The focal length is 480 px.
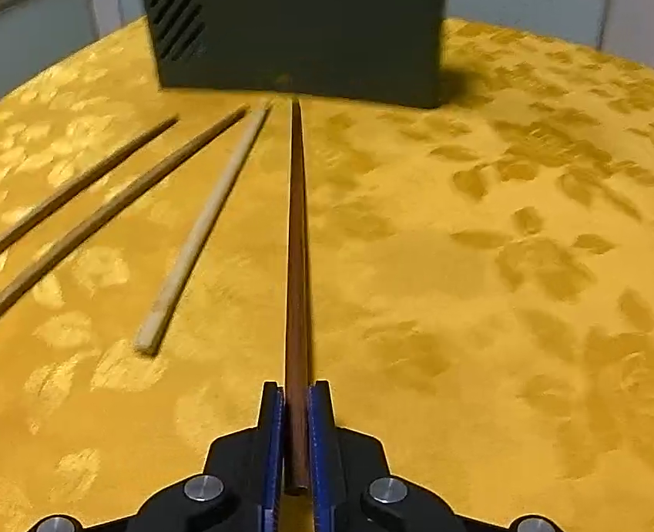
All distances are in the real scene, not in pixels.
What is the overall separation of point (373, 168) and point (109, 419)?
170 millimetres

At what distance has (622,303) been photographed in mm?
168

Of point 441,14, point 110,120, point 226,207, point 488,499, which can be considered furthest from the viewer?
point 110,120

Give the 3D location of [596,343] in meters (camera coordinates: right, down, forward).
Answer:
(0.101, 0.028, 0.154)

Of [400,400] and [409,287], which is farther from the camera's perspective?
[409,287]

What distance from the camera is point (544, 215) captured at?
21.0 centimetres

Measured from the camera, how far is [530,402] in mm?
138

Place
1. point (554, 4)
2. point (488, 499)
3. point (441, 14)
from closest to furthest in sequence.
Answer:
point (488, 499) → point (441, 14) → point (554, 4)

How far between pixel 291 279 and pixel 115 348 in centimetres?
6.9

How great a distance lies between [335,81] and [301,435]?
241 millimetres

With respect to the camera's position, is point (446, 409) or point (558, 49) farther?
point (558, 49)

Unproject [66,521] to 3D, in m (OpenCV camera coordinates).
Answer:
(-0.039, 0.039, 0.057)

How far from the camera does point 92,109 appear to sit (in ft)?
1.034

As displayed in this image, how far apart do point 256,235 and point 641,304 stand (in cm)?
16.8

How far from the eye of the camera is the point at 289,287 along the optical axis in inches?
6.80

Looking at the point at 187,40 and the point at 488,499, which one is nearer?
the point at 488,499

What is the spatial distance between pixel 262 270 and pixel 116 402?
0.075 meters

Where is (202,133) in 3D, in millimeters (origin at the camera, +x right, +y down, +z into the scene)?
(-72, -79, 265)

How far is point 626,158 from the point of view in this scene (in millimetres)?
257

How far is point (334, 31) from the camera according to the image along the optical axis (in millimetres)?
269

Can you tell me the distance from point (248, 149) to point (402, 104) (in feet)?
0.358

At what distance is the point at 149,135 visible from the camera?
27.0 cm

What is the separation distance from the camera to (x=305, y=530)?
0.364 ft
